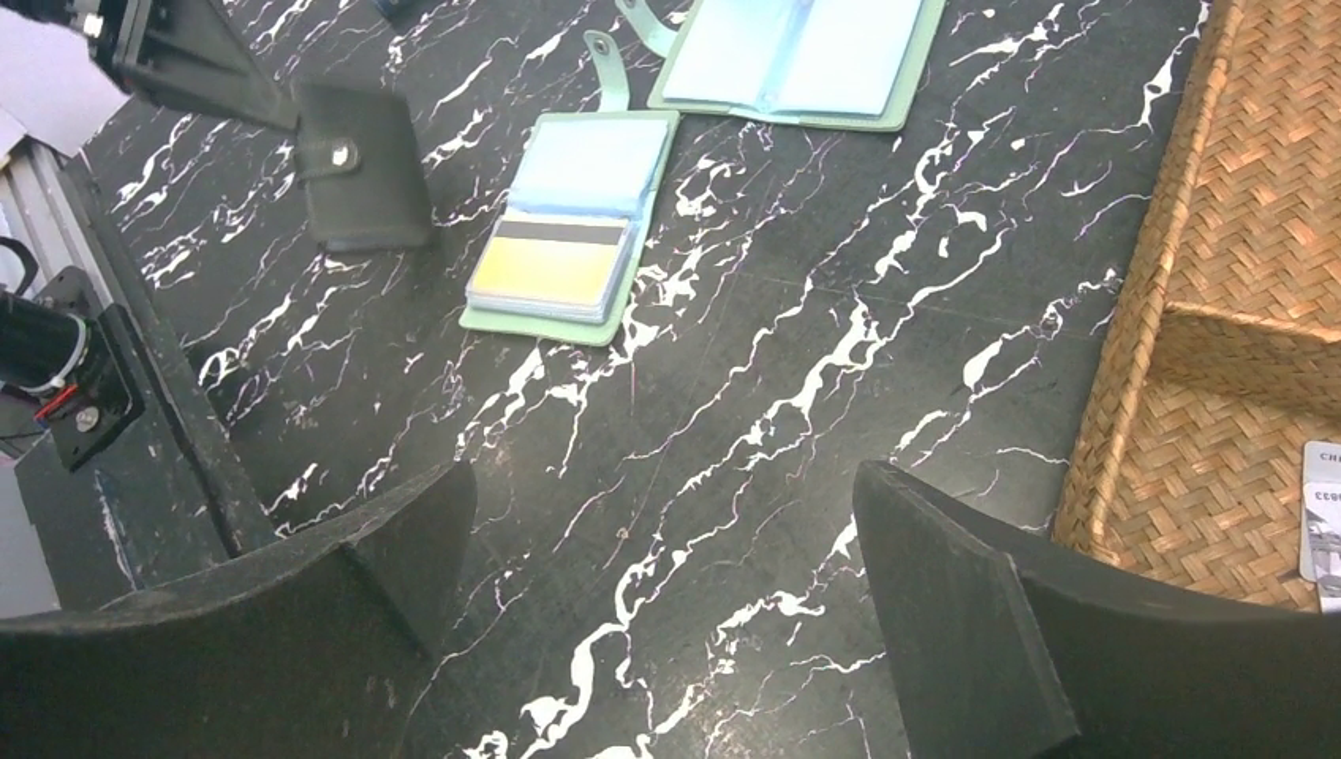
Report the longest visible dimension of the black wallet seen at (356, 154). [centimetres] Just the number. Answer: 10.3
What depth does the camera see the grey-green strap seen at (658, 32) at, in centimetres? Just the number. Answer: 45.1
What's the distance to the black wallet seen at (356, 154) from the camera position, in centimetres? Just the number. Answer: 42.1
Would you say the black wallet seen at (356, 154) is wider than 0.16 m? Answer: no
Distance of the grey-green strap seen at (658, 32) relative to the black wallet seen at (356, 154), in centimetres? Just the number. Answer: 20.9
